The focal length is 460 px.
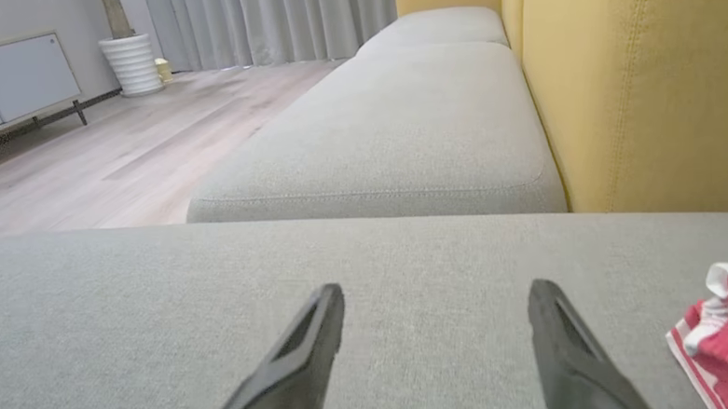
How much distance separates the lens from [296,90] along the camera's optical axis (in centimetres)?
292.0

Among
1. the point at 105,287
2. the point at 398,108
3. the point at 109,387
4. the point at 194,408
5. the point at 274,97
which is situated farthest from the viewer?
the point at 274,97

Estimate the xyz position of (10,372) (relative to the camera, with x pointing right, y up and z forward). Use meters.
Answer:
(-0.244, -0.117, 0.334)

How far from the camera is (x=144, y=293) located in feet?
1.295

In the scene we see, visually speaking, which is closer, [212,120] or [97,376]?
[97,376]

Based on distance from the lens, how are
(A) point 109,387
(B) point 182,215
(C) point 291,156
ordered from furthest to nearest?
1. (B) point 182,215
2. (C) point 291,156
3. (A) point 109,387

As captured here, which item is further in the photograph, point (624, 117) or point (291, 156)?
point (291, 156)

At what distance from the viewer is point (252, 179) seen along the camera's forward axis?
27.56 inches

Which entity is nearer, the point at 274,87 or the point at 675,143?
the point at 675,143

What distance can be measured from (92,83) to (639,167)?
358.3 cm

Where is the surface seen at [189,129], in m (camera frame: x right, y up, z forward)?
(-0.845, 0.361, 2.449)

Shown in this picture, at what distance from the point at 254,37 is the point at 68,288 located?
150.45 inches

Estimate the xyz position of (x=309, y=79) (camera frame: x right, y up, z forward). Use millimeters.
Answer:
(-340, 805, 3190)

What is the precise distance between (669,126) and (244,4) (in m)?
3.879

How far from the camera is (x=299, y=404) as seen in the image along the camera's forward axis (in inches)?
3.03

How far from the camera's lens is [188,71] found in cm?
417.3

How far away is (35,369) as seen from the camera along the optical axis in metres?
0.331

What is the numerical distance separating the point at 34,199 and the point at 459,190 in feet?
5.949

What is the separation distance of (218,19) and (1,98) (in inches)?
75.26

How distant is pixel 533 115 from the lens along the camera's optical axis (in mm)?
819

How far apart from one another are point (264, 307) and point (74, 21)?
3568 mm

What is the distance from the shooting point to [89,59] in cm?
331.9

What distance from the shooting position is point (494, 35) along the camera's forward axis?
168.8cm
